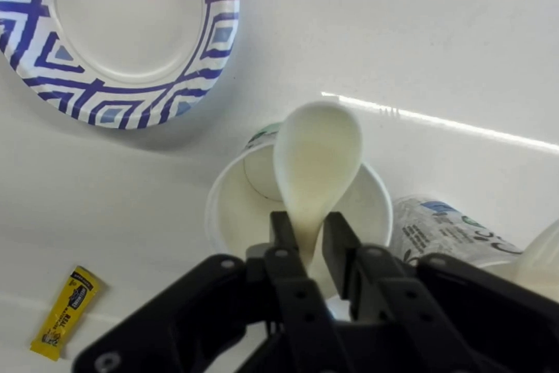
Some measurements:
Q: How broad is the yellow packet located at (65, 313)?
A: 26 mm
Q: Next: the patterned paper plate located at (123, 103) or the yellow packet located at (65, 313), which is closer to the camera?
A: the patterned paper plate
